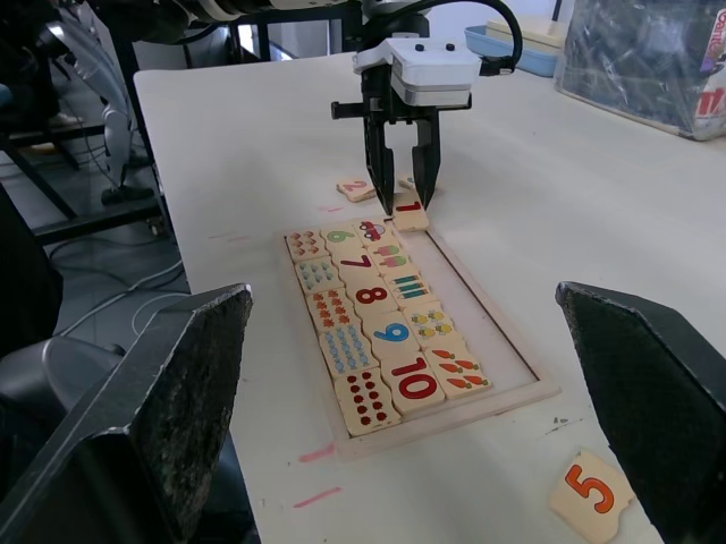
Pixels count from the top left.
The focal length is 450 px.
Give me the depth of point 549,222. (Unit: m)
0.382m or so.
Order point 629,120 and point 545,245 by distance to the camera: which is closest?
The closer one is point 545,245.
depth from camera for point 219,416
(Unit: m)
0.080m.
